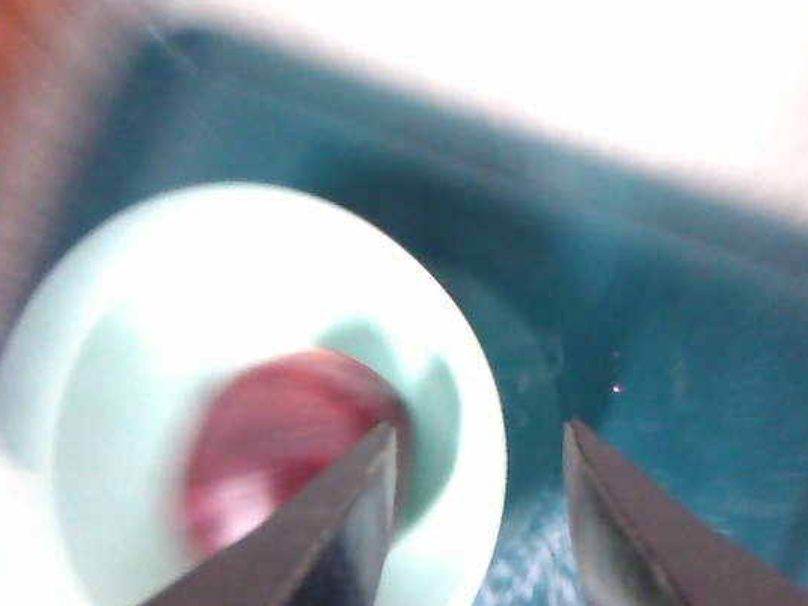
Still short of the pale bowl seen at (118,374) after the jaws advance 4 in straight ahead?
nope
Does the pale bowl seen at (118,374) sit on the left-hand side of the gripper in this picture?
yep
